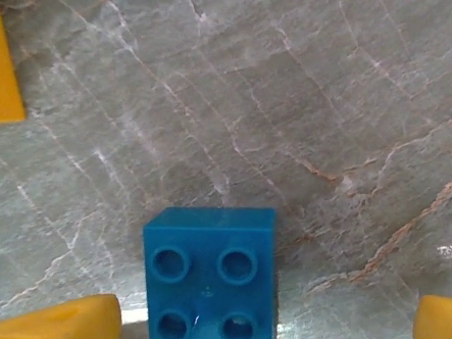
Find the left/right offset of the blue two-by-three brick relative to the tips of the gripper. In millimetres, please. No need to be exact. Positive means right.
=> -14
